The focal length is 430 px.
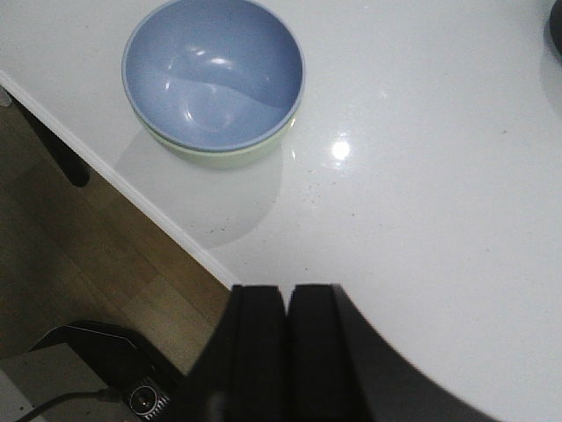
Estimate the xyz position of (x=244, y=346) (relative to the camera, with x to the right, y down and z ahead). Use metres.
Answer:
(-0.007, 0.027, 0.088)

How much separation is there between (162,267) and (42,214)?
1.149ft

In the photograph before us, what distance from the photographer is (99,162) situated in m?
0.365

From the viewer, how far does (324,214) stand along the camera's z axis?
1.171ft

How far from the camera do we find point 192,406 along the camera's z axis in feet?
0.238

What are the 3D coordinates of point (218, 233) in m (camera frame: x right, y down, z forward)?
(-0.050, 0.017, 0.345)

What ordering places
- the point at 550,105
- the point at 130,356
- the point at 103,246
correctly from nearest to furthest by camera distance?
the point at 550,105, the point at 130,356, the point at 103,246

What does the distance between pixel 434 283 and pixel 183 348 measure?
0.802 meters

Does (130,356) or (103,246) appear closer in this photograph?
(130,356)

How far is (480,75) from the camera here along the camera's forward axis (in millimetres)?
429

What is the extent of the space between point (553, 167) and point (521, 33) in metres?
0.162

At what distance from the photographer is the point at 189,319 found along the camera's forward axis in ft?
3.416

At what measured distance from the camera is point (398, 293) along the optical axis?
33.4 centimetres

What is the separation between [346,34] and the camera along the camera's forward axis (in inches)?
17.40

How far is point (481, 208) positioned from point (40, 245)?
106.5 centimetres

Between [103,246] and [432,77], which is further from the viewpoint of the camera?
[103,246]

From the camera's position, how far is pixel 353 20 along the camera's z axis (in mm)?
451

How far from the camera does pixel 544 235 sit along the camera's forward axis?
1.184 ft

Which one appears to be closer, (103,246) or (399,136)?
(399,136)

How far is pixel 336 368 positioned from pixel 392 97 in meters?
0.368

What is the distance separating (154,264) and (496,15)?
90.0 centimetres

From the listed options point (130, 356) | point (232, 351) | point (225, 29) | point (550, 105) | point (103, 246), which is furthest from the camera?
point (103, 246)

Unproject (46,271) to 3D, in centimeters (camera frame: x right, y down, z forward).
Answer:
(-57.5, 14.8, 107.0)
